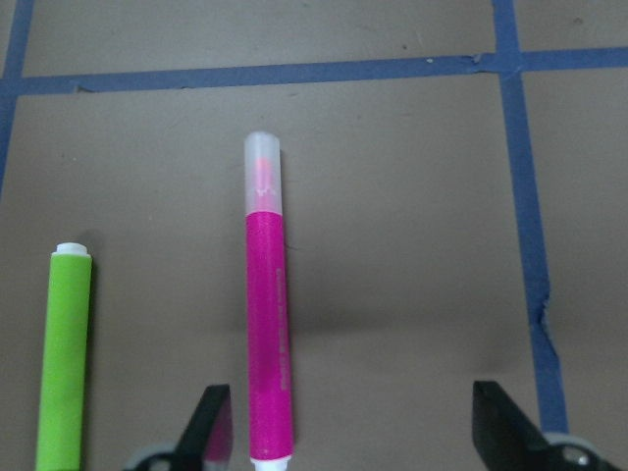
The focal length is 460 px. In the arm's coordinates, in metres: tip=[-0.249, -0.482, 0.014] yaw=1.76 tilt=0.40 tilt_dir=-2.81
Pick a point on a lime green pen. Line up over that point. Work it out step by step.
Lime green pen: pixel (66, 353)
Going straight down, the gripper lands at: (349, 396)
Error right in the picture ≈ -0.112 m
Error up in the picture ≈ 0.018 m
Picture right, in the arm's axes = (cos(yaw), sin(yaw)) = (cos(1.76), sin(1.76)) = (-0.188, 0.982)
Picture up, in the arm's axes = (-sin(yaw), cos(yaw)) = (-0.982, -0.188)
Move = error right * picture right + error up * picture up = -0.112 * (-0.188, 0.982) + 0.018 * (-0.982, -0.188) = (0.003, -0.113) m
Target = tip + move = (-0.249, -0.482) + (0.003, -0.113) = (-0.246, -0.595) m
Length of the move = sqrt(0.003^2 + (-0.113)^2) = 0.113 m
Already lined up (within 0.02 m)? 0.113 >= 0.02, so no
